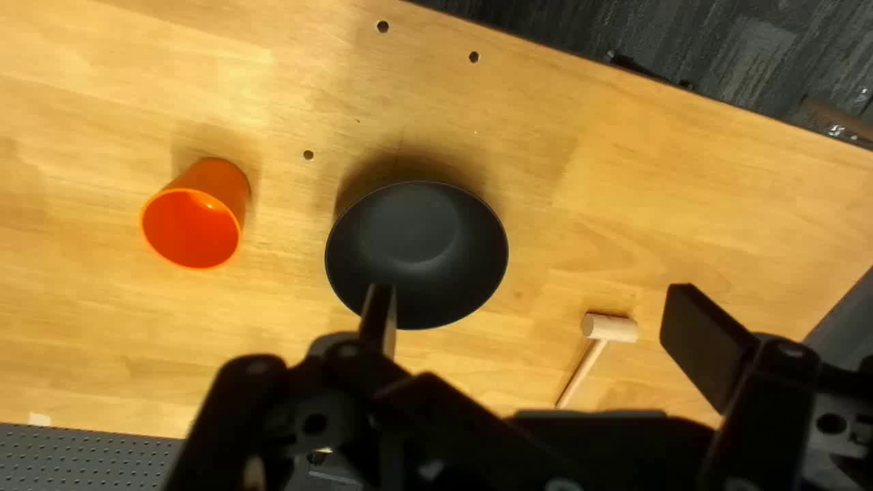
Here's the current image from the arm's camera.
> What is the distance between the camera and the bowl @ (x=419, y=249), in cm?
52.1 cm
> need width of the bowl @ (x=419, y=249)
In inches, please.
6.7 in
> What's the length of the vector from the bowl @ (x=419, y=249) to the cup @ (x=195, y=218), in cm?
21.3 cm
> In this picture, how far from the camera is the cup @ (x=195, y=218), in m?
0.452 m
